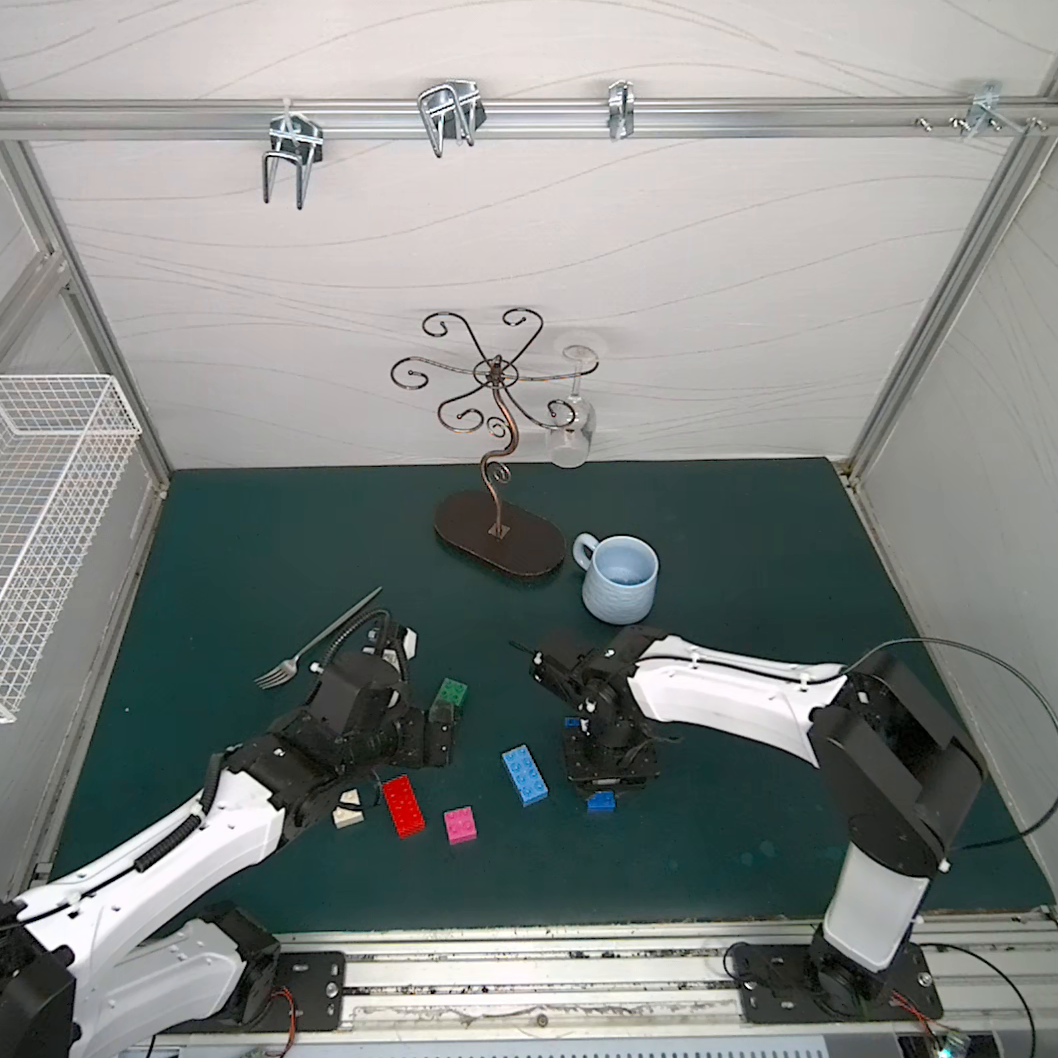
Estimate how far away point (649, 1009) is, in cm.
74.6
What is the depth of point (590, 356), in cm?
91.5
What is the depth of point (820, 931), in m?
0.67
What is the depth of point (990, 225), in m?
0.93
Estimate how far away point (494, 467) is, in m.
1.04
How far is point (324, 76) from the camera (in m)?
0.80
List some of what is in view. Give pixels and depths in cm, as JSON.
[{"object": "red lego brick", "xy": [409, 819], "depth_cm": 85.0}, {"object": "pink square lego brick", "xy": [460, 823], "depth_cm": 85.0}, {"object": "bronze scroll cup stand", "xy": [487, 533], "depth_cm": 113.0}, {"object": "metal single hook", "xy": [620, 117], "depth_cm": 79.4}, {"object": "metal bracket hook", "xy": [986, 110], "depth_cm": 78.5}, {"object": "aluminium cross rail", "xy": [416, 116], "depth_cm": 68.5}]
